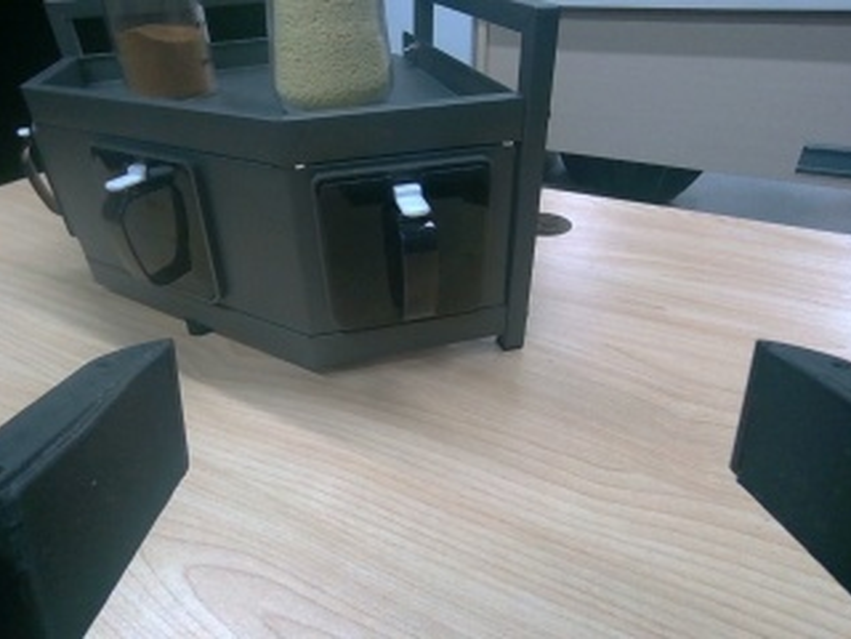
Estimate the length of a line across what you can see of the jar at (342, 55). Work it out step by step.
True size ≈ 6.8 cm
Opposite edges: (272, 55), (389, 55)
Apparent size = 389 - 272 = 117 px
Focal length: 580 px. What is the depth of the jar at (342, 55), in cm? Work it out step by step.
Distance = focal length × true size / apparent size = 580 × 6.8 / 117 = 33.7 cm
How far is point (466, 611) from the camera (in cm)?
23.7
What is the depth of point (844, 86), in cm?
129.9
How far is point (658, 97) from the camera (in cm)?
154.0
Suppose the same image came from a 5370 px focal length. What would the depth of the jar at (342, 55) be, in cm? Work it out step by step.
Distance = focal length × true size / apparent size = 5370 × 6.8 / 117 = 312.1 cm
